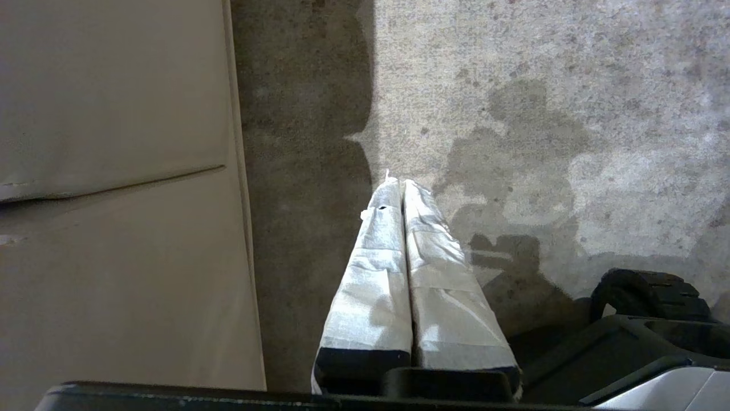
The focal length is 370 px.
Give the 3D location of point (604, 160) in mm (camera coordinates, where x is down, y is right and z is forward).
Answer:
(-68, 314, 479)

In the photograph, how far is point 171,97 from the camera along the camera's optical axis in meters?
0.219

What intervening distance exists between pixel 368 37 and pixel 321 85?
0.276 ft

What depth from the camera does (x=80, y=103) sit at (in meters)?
0.146

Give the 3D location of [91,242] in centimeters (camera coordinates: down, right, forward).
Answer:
(1.3, -12.0, 16.2)

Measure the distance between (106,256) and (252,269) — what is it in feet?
0.656

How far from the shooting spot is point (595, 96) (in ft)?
1.521

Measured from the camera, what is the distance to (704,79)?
1.483 feet

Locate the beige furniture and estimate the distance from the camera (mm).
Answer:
(114,170), 175 mm

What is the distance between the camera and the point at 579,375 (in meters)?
0.317

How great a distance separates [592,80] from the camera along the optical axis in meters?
0.460

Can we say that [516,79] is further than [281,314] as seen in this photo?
No

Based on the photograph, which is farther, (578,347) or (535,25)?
(535,25)

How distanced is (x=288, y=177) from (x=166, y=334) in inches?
12.48

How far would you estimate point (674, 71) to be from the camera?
17.80 inches

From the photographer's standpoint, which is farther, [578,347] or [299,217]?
[299,217]

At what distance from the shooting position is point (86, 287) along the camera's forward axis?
156 mm

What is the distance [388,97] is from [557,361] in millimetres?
352
